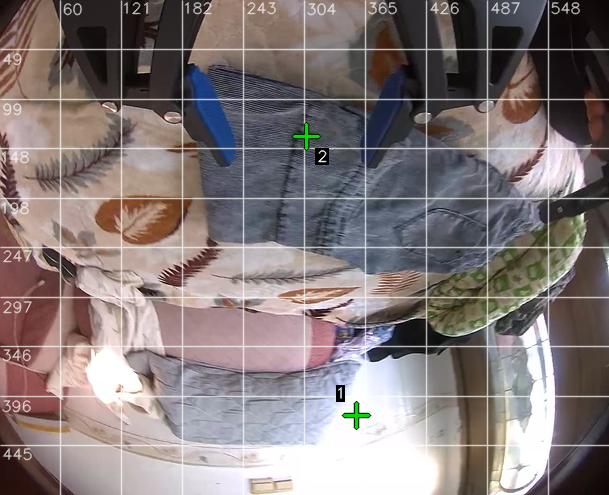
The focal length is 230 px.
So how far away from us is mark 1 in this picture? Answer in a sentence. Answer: The distance from the camera to mark 1 is 29in.
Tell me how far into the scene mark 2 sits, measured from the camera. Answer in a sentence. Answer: The estimated depth of mark 2 from the camera is 7in.
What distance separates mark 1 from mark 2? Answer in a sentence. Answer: The distance from mark 1 to mark 2 is 42in.
